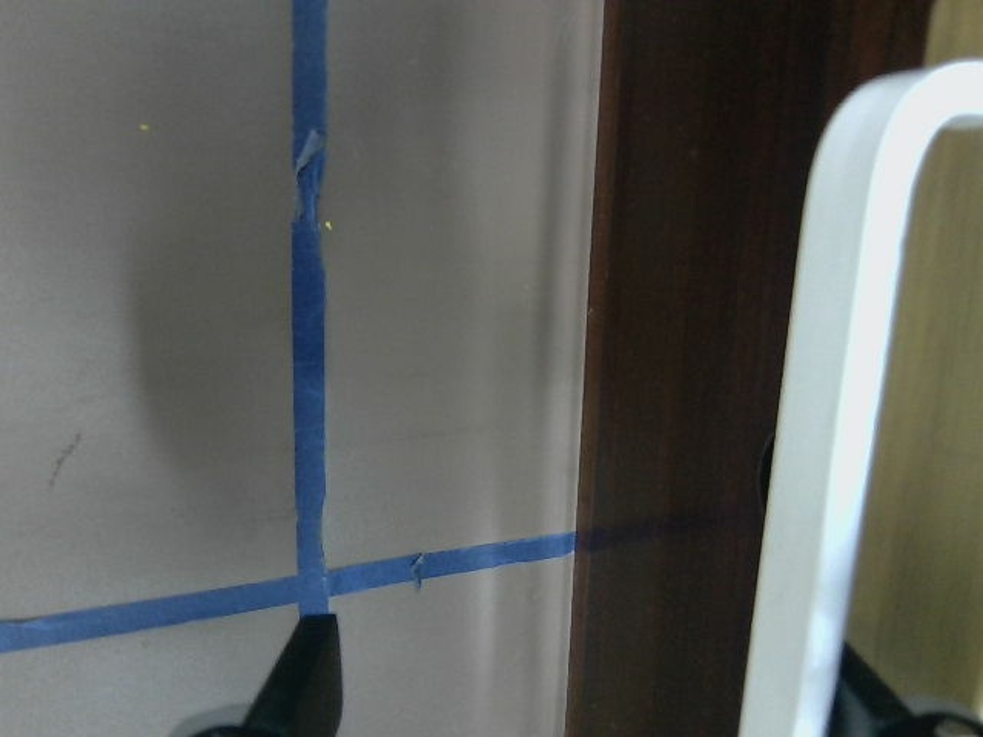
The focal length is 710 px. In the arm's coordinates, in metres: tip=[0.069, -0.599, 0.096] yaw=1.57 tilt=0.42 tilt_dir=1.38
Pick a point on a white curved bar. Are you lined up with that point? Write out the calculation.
White curved bar: at (879, 137)
Going straight down, the gripper lands at: (415, 485)
Gap right in the picture ≈ 0.042 m
Gap up in the picture ≈ 0.101 m
Picture right, in the arm's axes = (cos(yaw), sin(yaw)) = (cos(1.57), sin(1.57)) = (0.001, 1.000)
Picture up, in the arm's axes = (-sin(yaw), cos(yaw)) = (-1.000, 0.001)
Move = gap right × picture right + gap up × picture up = 0.042 × (0.001, 1.000) + 0.101 × (-1.000, 0.001) = (-0.101, 0.042) m
Goal = tip + move = (0.069, -0.599) + (-0.101, 0.042) = (-0.032, -0.557) m
Distance to move = √((-0.101)² + 0.042²) = 0.109 m
Lined up (within 0.02 m)? 0.109 ≥ 0.02, so no
